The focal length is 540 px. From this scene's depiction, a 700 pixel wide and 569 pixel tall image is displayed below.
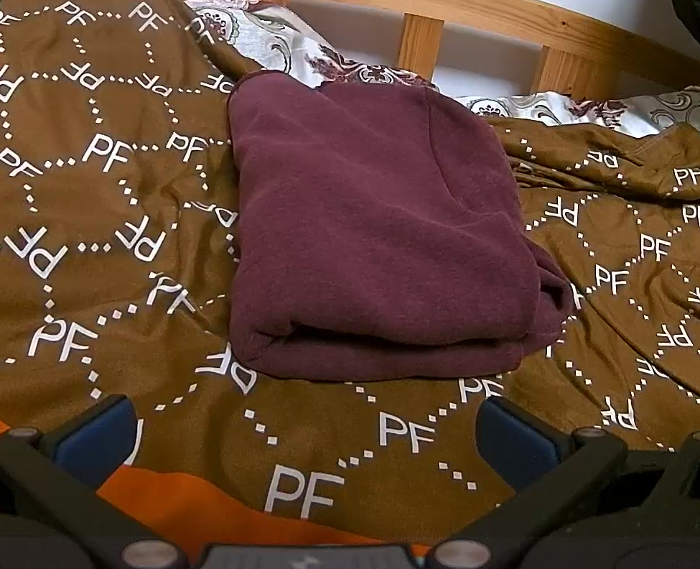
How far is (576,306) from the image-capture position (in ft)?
1.252

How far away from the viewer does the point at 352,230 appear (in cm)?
28.7

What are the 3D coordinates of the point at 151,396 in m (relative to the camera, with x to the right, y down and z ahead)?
(-0.093, 0.054, 0.237)

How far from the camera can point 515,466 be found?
0.392ft

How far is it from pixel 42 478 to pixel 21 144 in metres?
0.309

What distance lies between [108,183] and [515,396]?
29.9 cm

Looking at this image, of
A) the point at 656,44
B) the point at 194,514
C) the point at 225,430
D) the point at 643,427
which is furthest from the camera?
the point at 656,44

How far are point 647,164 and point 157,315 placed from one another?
492 mm

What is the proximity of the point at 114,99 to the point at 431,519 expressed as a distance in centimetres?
35.5

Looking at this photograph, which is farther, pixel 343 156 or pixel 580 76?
pixel 580 76

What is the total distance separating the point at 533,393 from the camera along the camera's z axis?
32.6 cm

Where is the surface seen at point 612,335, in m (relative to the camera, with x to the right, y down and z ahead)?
(0.199, 0.039, 0.369)

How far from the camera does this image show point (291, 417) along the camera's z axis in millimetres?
253

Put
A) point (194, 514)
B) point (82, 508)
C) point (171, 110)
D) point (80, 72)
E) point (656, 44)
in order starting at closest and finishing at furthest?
point (82, 508)
point (194, 514)
point (80, 72)
point (171, 110)
point (656, 44)

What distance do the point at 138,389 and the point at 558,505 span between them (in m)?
0.213

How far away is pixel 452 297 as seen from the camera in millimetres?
283

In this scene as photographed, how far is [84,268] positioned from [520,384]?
0.278 meters

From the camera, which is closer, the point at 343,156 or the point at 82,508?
the point at 82,508

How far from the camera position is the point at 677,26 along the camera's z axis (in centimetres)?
64.4

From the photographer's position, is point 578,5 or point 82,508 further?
point 578,5

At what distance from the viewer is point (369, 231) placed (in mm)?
290

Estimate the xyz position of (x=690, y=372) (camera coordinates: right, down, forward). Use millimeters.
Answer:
(259, 67, 342)

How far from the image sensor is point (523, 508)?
72 millimetres
